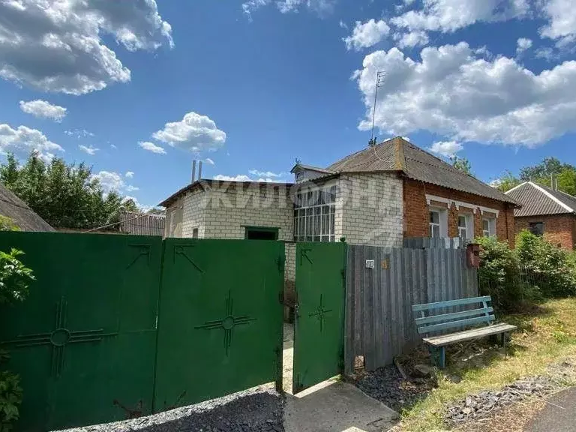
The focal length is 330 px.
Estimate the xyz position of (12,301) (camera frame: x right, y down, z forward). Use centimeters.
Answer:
(-227, 70, 286)

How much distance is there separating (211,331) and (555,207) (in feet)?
88.4

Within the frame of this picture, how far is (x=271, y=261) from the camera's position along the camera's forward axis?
14.1 feet

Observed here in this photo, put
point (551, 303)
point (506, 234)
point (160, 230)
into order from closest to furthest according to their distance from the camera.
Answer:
point (551, 303) < point (506, 234) < point (160, 230)

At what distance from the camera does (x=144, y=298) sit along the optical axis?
3463mm

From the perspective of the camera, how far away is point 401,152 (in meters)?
11.8

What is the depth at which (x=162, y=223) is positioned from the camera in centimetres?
2078

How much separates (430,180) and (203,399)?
9.48 metres

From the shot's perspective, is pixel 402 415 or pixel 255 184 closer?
pixel 402 415

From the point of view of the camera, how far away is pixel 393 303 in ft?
18.3

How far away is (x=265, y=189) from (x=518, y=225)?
22350 millimetres

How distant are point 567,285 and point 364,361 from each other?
9.75 metres

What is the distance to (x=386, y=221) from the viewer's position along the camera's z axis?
31.5 feet

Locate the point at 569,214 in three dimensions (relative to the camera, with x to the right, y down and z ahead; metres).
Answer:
(18.77, -0.12, 21.36)

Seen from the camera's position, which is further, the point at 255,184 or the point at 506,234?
the point at 506,234

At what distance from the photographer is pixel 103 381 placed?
10.7 feet

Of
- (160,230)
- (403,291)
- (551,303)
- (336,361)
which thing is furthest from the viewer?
(160,230)

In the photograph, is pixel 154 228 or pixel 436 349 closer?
pixel 436 349

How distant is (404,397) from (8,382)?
170 inches

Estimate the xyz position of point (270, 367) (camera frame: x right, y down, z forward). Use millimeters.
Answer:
(-220, 1954, 4319)

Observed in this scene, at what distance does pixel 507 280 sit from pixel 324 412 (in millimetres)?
7270

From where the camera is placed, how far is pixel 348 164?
1236 cm

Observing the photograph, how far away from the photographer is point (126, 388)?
3.37 meters
